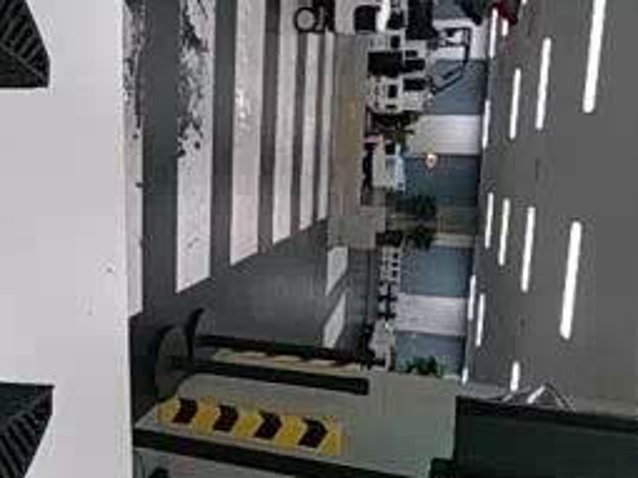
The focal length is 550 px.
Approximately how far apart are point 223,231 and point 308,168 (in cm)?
233.4

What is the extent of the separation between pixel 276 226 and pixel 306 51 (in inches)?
66.41

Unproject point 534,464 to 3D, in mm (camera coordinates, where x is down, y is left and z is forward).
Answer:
(557, -525, 1415)

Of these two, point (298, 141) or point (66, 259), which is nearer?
point (66, 259)

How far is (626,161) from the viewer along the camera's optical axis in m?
4.826

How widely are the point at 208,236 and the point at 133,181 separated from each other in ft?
2.710

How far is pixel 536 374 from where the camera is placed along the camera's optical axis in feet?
23.748

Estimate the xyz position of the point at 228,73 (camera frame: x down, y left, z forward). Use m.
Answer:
(-0.902, 0.496, 2.915)

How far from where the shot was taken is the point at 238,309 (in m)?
3.396

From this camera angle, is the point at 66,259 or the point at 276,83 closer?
the point at 66,259

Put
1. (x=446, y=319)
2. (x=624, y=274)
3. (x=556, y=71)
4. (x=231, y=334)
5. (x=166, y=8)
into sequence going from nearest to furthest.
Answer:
(x=166, y=8) < (x=231, y=334) < (x=624, y=274) < (x=556, y=71) < (x=446, y=319)

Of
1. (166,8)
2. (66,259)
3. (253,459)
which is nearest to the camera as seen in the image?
(66,259)

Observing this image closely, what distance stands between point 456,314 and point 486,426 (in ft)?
38.003

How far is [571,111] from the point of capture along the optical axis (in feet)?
21.674

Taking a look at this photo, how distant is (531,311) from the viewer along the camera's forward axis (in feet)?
25.775

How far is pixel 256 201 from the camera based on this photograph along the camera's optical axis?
3590mm

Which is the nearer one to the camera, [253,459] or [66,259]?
[66,259]

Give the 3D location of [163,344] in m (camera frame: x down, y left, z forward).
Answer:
(0.450, 0.667, 2.270)

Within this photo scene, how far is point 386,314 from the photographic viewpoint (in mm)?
13038

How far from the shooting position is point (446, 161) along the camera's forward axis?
485.64 inches

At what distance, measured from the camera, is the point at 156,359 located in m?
2.255

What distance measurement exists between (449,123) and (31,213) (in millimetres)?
12613

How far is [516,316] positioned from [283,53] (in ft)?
20.832
